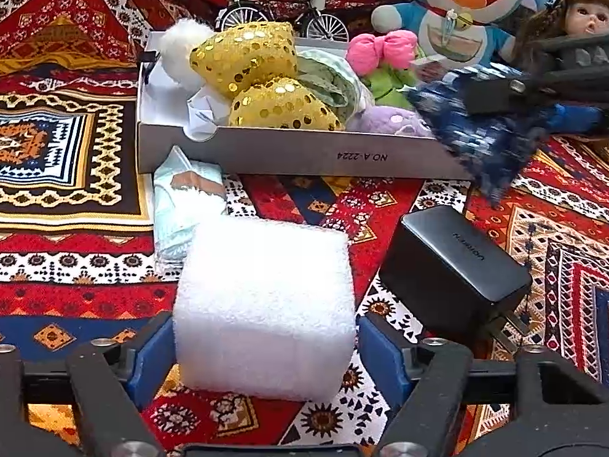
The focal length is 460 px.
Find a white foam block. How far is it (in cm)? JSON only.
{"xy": [266, 305], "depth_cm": 12.8}
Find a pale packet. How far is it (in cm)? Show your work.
Pixel: (186, 197)
Edge pixels: (154, 205), (226, 204)
Size in the image = sqrt((226 - 154)^2 + (205 - 204)^2) = 72 px
True size: about 3.9 cm
Depth = focal length * true size / size in the image = 460 * 3.9 / 72 = 24.9 cm
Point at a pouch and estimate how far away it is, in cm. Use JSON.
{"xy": [484, 136], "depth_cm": 19.8}
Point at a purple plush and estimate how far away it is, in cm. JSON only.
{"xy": [389, 123], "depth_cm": 32.7}
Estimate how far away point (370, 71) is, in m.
0.388
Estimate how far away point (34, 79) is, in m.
0.388
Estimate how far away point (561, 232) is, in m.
0.302
